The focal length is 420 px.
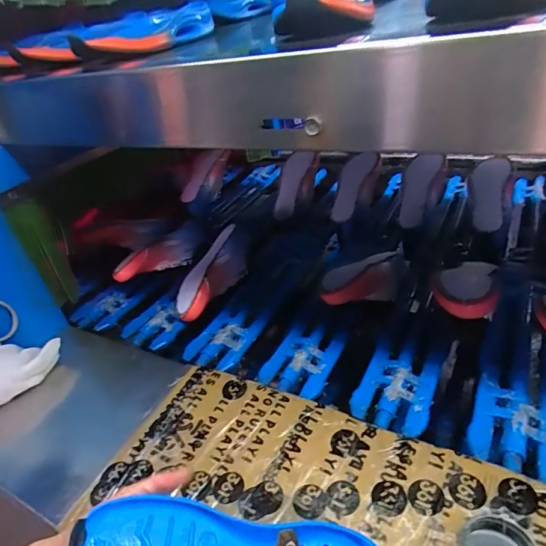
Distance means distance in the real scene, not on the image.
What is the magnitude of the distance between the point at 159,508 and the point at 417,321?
1.438 ft

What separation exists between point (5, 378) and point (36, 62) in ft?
1.473

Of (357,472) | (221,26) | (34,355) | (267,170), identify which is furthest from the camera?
(267,170)

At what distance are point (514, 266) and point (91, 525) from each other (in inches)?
28.29

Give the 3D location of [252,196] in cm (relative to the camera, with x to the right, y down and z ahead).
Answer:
(-5.7, -21.1, 115.2)

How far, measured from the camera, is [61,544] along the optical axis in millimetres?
332

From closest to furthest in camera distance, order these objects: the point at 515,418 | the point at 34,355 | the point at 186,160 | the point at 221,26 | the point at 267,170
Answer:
the point at 515,418
the point at 34,355
the point at 221,26
the point at 186,160
the point at 267,170

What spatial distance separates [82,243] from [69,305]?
12.5 cm

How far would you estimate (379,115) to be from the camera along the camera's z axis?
789mm

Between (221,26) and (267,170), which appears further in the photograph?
(267,170)

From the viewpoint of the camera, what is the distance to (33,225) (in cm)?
70.5

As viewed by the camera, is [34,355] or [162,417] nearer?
[162,417]

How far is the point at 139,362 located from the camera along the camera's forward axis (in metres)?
0.649

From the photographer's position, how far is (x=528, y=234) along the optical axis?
0.844m

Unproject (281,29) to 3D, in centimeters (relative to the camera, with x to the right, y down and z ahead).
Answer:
(0.8, -23.3, 40.1)

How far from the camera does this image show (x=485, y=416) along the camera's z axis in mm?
502

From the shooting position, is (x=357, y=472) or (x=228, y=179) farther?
(x=228, y=179)

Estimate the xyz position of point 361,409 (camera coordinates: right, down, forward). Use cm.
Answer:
(11.3, 17.6, 53.8)

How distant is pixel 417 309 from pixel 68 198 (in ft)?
2.542

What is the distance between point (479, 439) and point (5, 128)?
0.760 meters

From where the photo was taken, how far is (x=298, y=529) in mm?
348

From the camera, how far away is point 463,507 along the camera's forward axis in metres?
0.390

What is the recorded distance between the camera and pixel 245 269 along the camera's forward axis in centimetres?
80.8
